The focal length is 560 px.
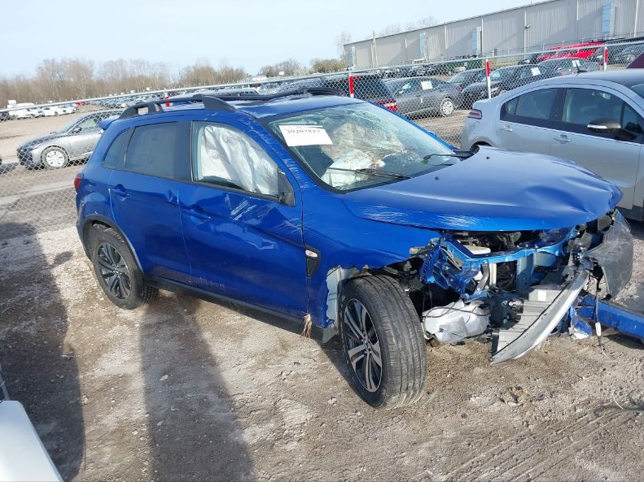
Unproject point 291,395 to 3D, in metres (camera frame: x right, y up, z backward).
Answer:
(-0.20, -1.02, -3.73)

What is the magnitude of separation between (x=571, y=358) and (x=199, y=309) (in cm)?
318

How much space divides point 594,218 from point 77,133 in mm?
16193

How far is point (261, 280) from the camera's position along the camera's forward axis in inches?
152

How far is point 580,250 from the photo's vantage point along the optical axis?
326 cm

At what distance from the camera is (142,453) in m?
3.30

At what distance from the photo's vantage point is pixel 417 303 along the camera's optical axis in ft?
12.0

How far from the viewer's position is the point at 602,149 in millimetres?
5779

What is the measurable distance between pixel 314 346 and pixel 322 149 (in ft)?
4.99

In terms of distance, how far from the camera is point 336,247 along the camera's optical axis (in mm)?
3347

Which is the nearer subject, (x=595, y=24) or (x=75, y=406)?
(x=75, y=406)

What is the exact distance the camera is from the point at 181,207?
426cm

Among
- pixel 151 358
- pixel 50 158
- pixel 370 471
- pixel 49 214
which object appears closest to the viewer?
pixel 370 471

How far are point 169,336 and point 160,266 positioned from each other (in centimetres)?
60

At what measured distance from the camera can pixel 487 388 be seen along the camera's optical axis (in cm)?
357

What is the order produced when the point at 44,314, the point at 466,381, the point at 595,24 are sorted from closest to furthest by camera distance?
1. the point at 466,381
2. the point at 44,314
3. the point at 595,24

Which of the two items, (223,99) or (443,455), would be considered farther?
(223,99)

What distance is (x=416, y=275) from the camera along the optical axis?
3515 millimetres

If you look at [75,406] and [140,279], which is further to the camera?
[140,279]

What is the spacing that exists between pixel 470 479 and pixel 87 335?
3.59 meters

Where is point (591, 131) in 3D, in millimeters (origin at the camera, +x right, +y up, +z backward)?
(2861, 1167, -5943)

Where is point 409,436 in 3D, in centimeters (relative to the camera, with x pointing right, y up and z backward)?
(50, -111, -321)

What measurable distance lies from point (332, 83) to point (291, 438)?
38.3ft
